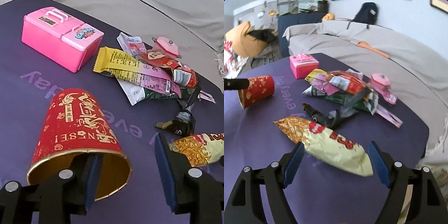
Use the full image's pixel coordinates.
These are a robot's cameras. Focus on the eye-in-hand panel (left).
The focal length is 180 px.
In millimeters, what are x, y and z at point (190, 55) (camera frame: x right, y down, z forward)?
(283, -202, 588)

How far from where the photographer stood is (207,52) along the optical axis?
2.355ft

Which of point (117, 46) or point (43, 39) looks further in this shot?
point (117, 46)

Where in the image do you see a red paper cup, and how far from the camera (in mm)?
(77,129), 109 mm

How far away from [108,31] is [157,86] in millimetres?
212

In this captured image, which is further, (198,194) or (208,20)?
(208,20)

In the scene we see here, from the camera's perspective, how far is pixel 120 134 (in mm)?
215

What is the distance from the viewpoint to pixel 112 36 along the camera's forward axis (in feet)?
1.224

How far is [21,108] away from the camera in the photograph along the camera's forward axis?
18.0 centimetres

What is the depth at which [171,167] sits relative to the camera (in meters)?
0.084

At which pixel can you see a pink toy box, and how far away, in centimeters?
(59, 37), 21.9 centimeters

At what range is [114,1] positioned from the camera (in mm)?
610

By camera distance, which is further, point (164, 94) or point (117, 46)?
point (117, 46)

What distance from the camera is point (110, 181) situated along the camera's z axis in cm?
13.1

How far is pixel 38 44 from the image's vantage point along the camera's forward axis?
236mm

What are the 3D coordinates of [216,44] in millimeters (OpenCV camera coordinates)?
(578, -370, 835)

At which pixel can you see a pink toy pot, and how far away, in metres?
(167, 46), 0.379 metres

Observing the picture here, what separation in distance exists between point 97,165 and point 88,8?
1.769 ft

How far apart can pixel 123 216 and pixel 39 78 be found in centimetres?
18.4

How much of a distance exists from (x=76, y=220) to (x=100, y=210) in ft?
0.080
